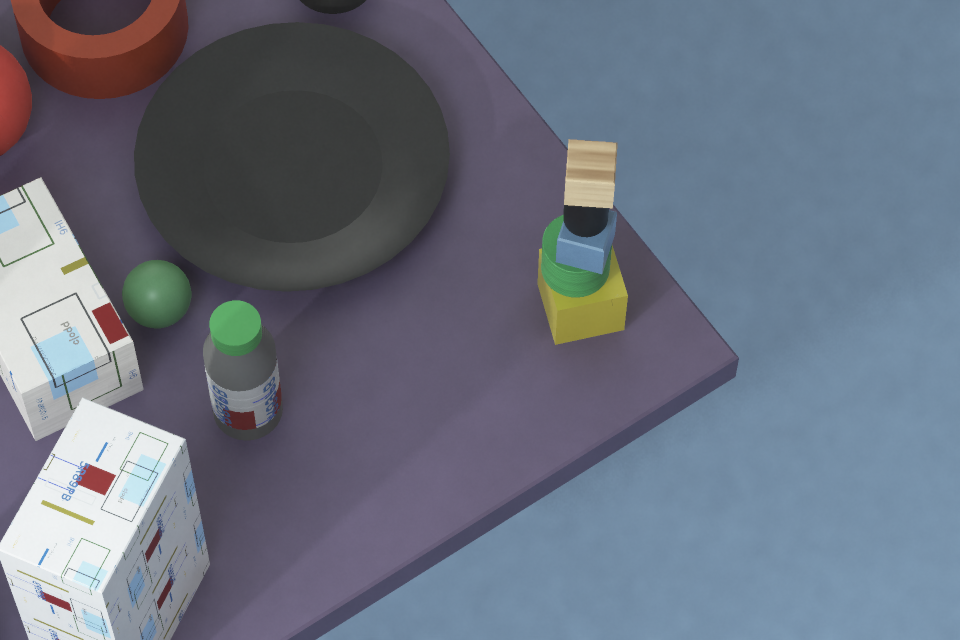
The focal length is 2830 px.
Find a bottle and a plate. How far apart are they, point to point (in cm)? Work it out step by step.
Bottle: at (242, 372), depth ≈ 166.1 cm
Plate: at (291, 156), depth ≈ 182.7 cm
Gap across the image ≈ 13.8 cm
Depth gap = 182.7 − 166.1 = 16.6 cm
Total distance = √(gap across the image² + depth gap²) = √(13.8² + 16.6²) = 21.6 cm
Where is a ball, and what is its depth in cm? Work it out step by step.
Pixel: (156, 294)
Edge pixels: (132, 270), (180, 317)
Size in the image = √((180 − 132)² + (317 − 270)²) = 67 px
Actual size ≈ 4.1 cm
Distance = focal length × actual size ÷ size in the image = 2830 × 4.1 ÷ 67 = 173.2 cm
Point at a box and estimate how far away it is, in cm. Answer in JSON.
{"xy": [55, 318], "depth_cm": 169.9}
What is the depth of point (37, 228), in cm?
172.9
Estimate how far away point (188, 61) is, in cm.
184.3
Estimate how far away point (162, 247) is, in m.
1.799
